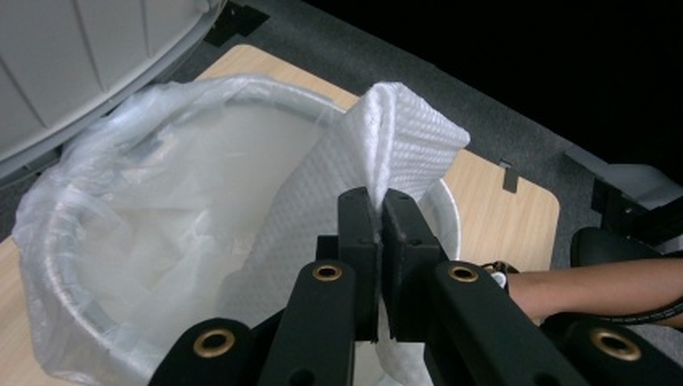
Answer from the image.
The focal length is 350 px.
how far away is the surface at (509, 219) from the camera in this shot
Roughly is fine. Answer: 20 in
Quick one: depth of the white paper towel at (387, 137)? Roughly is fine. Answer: 5 in
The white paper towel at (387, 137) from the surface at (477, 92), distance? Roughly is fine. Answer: 68 in
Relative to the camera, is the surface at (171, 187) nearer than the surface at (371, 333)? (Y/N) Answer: N
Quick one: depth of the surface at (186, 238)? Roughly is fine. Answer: 11 in
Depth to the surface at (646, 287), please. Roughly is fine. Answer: 15 in
